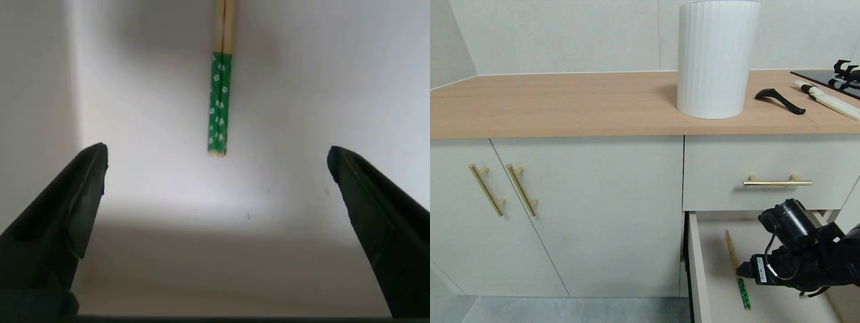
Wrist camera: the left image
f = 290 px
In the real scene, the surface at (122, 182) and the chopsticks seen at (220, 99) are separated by 0.11 meters, point to point.
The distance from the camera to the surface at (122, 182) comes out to 0.24 meters.
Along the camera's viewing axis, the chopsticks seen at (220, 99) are 0.21 meters out.
